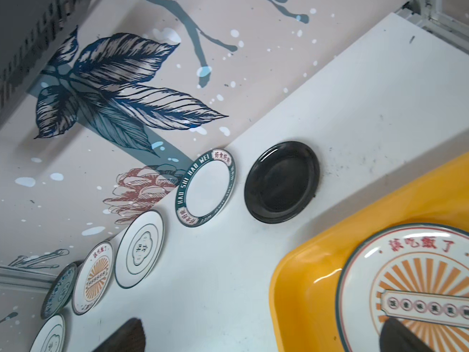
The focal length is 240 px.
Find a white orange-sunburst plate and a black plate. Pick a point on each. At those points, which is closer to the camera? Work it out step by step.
White orange-sunburst plate: at (93, 278), depth: about 66.1 cm
Black plate: at (281, 184), depth: about 43.5 cm
Compare the depths: 43.5 < 66.1
Answer: black plate
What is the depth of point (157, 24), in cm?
40.0
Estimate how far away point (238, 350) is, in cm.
35.8
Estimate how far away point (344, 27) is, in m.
0.475
